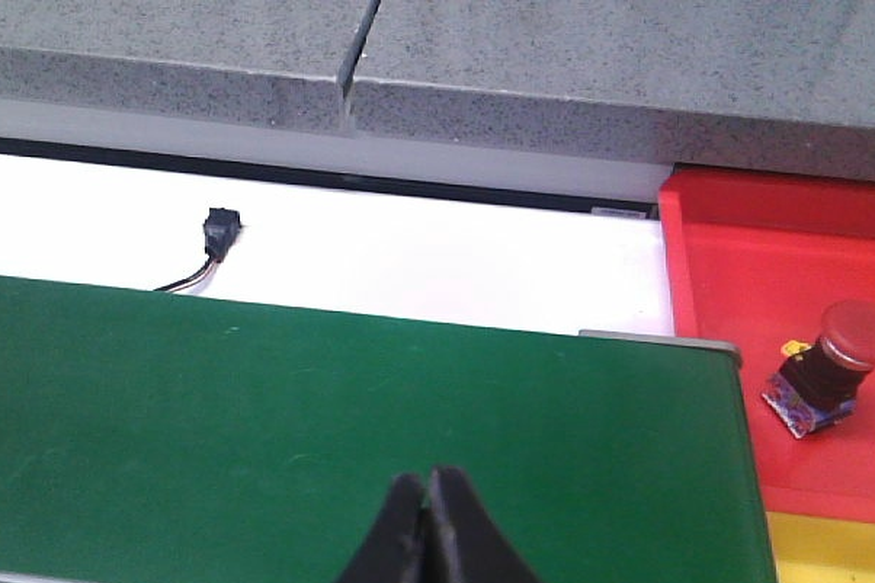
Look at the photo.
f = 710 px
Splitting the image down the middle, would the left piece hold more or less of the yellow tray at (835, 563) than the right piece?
less
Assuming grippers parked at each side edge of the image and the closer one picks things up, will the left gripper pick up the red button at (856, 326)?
no
